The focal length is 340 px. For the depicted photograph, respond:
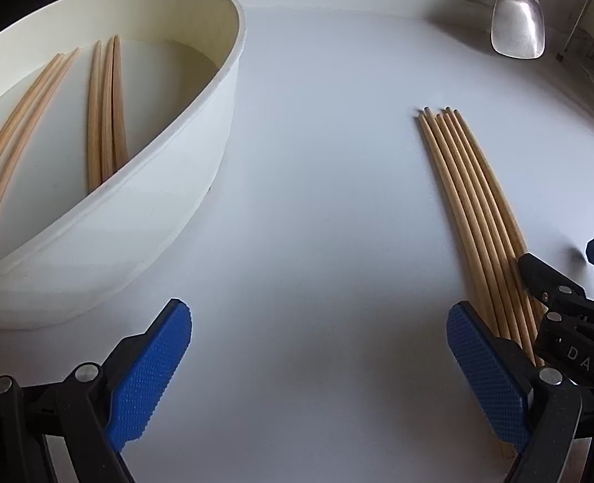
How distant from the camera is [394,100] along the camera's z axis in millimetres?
248

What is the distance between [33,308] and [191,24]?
22.5 cm

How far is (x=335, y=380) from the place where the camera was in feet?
0.475

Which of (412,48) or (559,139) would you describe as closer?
(559,139)

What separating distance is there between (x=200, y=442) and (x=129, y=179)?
111 mm

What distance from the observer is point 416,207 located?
0.195 metres

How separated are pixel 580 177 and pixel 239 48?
0.960 ft

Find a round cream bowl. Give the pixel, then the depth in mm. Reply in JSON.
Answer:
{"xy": [186, 172], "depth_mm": 131}

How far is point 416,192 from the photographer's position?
20.1cm

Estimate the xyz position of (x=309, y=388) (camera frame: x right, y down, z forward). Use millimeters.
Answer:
(5, 66, 143)

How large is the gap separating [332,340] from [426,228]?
86mm

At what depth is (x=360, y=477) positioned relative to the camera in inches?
4.77

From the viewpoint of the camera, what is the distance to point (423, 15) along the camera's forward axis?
34.2 centimetres

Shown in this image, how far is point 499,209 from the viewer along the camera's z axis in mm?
194

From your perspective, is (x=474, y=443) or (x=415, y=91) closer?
(x=474, y=443)

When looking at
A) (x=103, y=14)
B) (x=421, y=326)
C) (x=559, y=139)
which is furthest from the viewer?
(x=559, y=139)

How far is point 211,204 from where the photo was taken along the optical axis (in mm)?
190

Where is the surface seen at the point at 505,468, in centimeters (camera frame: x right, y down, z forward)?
(9.9, 11.6, 11.7)
